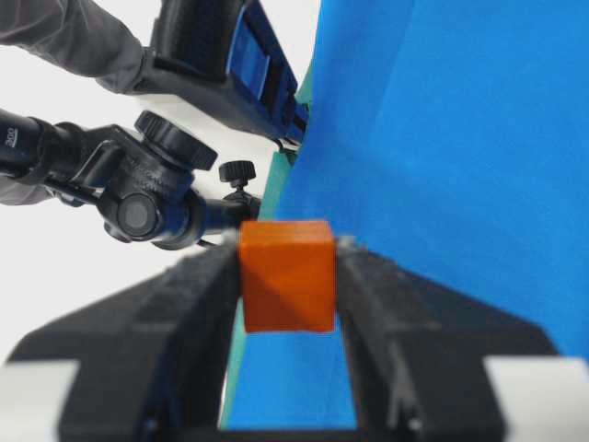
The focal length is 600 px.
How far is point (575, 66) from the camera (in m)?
0.388
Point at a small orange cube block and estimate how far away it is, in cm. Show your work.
Position in the image: (287, 274)
Endpoints: (287, 221), (287, 331)
Size in pixels = 331 - 221 = 110 px
Real size: about 2.9 cm
Depth = focal length * real size / size in pixels = 600 * 2.9 / 110 = 15.8 cm
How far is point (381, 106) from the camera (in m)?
0.414
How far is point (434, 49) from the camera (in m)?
0.407
